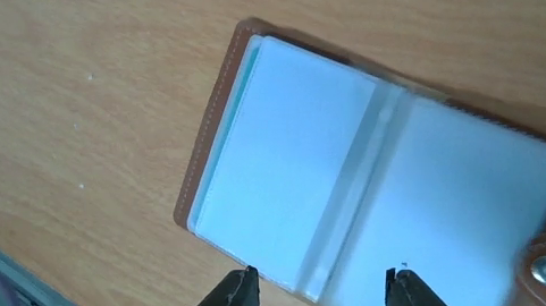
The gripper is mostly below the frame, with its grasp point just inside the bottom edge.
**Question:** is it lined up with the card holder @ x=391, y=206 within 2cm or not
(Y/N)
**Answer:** N

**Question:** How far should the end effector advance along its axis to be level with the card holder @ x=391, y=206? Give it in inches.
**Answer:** 2.6in

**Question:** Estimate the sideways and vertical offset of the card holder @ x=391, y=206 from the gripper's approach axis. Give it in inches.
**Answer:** right 1.0in, then down 0.9in

